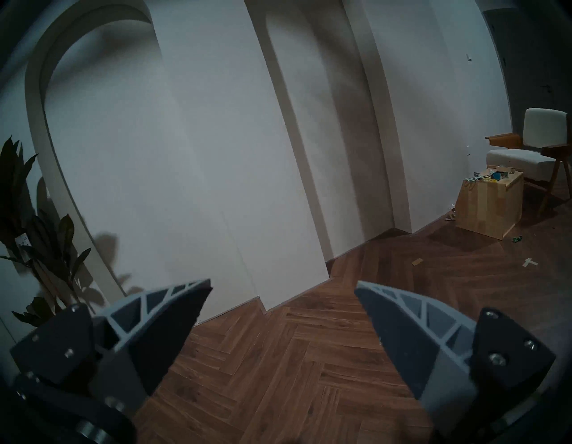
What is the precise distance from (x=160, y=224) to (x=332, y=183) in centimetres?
118.4

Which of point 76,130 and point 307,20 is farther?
point 307,20

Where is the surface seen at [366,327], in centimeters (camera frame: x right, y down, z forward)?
(42.0, 53.0, 105.1)

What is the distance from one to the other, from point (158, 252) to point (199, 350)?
65.0 cm

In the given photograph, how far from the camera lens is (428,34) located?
1.355 m

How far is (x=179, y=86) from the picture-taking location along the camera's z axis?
3.192 ft

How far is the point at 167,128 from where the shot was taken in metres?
1.157

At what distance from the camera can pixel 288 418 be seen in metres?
0.754

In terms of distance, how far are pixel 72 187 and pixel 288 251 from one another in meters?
1.339

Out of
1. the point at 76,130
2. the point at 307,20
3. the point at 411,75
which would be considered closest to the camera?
the point at 76,130

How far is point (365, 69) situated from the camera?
1.422m

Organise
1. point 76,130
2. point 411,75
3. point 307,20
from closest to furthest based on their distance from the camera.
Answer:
1. point 76,130
2. point 307,20
3. point 411,75

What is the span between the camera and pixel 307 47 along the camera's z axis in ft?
4.258

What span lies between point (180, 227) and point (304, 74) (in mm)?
1259

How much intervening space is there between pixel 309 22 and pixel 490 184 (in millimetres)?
1586

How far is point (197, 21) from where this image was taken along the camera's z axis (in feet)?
2.995

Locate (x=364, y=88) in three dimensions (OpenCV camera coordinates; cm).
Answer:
(59.3, -98.1, 148.6)

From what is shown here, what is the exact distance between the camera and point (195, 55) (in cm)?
95.8

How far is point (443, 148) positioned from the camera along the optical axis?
1.627 metres

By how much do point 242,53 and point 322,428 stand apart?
5.588 feet

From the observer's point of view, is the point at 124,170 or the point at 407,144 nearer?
the point at 124,170

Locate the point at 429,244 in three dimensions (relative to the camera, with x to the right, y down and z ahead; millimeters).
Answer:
(1050, 160, 1473)

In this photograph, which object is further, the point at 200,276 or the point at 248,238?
the point at 200,276
